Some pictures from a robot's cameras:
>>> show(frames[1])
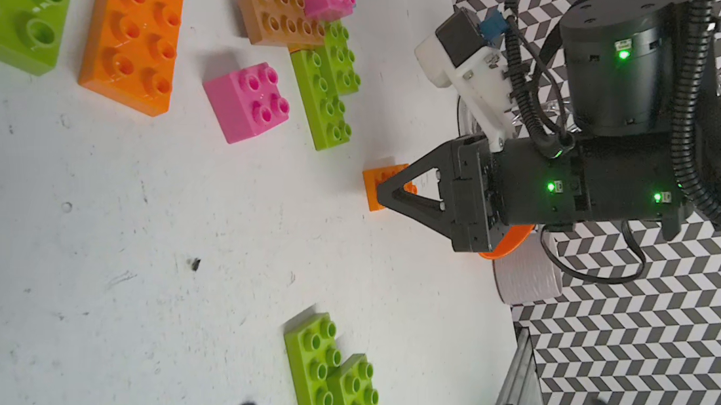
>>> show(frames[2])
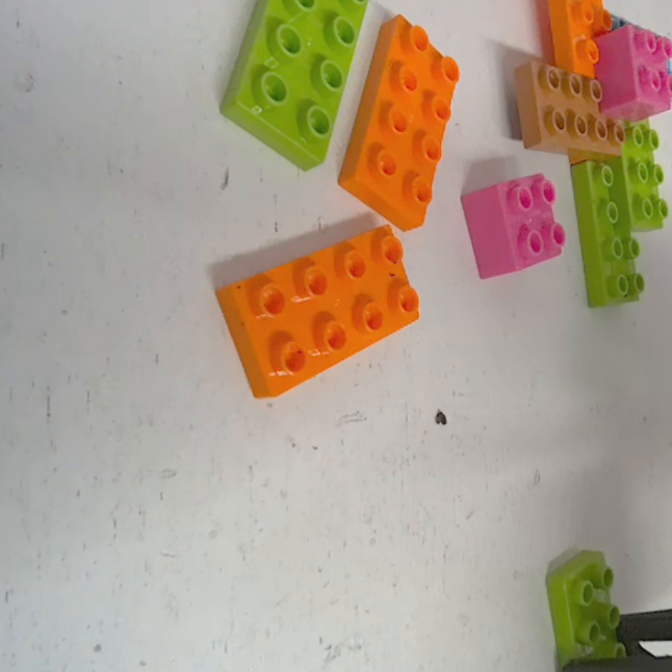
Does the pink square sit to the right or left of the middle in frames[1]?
left

